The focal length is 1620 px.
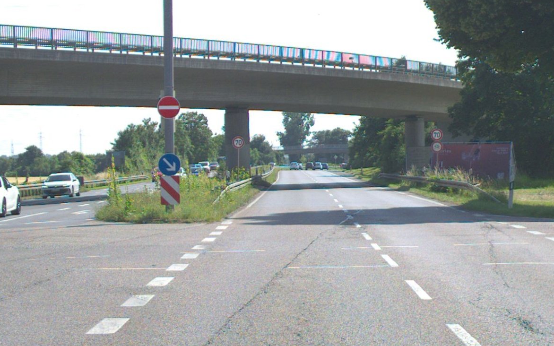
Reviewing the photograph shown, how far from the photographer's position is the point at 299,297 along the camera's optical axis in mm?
18604

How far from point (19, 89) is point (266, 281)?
5751cm

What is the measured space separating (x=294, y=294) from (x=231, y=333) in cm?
440

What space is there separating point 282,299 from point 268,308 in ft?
3.72

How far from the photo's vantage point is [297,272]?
22793 millimetres

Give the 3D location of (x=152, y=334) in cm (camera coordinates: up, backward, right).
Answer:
(-143, -1454, -112)

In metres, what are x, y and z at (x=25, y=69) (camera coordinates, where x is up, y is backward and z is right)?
(4.89, -77.09, -11.91)

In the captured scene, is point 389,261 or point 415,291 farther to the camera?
point 389,261

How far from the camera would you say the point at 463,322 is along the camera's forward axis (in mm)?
15469

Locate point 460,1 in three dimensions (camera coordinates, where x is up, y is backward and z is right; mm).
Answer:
(5531, -52487, 5948)

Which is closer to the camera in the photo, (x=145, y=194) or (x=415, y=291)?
(x=415, y=291)

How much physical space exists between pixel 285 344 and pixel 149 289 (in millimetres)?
6701

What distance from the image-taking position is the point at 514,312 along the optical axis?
16592mm

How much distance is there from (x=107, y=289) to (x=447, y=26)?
124 feet

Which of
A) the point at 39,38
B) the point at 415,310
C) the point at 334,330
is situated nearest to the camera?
the point at 334,330

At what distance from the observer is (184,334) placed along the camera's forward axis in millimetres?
14591

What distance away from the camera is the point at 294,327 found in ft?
49.4

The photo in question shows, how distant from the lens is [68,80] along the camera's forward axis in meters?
79.8

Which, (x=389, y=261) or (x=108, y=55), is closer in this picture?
(x=389, y=261)

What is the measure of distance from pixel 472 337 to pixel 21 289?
7.61 meters

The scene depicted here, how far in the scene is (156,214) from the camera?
42.2m

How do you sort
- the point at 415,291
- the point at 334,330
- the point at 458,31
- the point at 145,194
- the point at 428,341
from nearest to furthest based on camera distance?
the point at 428,341 → the point at 334,330 → the point at 415,291 → the point at 145,194 → the point at 458,31

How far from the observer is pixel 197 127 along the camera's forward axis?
1681 inches
